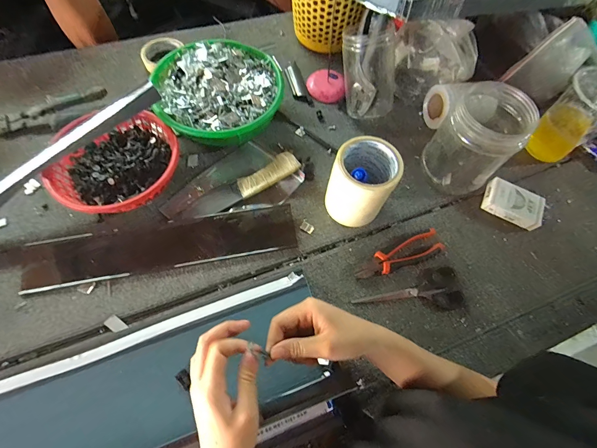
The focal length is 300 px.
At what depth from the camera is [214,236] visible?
47.8 cm

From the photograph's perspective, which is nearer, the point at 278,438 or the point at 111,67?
the point at 278,438

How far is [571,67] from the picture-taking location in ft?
1.76

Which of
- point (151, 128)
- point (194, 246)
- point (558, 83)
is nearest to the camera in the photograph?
point (194, 246)

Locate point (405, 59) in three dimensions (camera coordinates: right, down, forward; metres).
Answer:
(0.206, -0.317, 0.575)

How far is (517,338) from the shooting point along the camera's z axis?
17.85 inches

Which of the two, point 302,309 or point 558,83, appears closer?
point 302,309

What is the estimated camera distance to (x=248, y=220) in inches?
19.02

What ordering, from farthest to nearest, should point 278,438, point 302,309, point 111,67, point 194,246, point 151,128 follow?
point 111,67 > point 151,128 > point 194,246 > point 278,438 > point 302,309

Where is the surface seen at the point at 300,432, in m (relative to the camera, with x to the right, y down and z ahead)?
(0.002, 0.268, 0.385)

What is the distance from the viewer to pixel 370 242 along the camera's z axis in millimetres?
496

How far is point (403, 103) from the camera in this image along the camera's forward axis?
2.119 ft

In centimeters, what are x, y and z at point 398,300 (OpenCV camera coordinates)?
(15.4, 11.8, 46.1)

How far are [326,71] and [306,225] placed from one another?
0.36 m

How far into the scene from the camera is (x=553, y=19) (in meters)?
0.65

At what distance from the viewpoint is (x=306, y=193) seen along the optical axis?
533mm

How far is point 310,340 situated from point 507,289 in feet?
1.20

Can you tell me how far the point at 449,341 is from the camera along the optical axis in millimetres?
445

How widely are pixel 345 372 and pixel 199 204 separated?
343 millimetres

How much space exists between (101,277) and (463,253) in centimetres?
57.3

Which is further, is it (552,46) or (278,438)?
(552,46)

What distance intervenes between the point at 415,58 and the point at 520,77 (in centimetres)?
29.2

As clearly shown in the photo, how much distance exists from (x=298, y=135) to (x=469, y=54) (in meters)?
0.37
